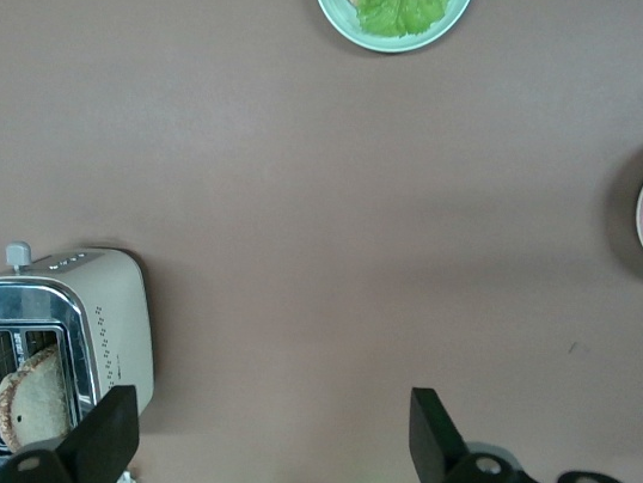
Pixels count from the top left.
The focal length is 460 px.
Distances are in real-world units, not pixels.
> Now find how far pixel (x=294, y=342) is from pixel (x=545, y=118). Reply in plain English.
Taking depth into account, pixel (x=545, y=118) and pixel (x=294, y=342) are 45.2 cm apart.
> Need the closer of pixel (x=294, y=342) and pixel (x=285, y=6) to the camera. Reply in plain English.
The nearer to the camera, of pixel (x=294, y=342) and pixel (x=285, y=6), is pixel (x=285, y=6).
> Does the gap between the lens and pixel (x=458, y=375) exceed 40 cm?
Yes
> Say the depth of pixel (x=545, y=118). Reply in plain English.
The camera sees pixel (x=545, y=118) at a depth of 60.5 cm.
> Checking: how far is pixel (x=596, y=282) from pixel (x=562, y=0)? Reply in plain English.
The segment joining pixel (x=596, y=282) and pixel (x=562, y=0) has a length of 36.9 cm.
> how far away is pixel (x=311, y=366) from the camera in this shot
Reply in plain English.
In this image, the depth of pixel (x=311, y=366) is roughly 67.6 cm.
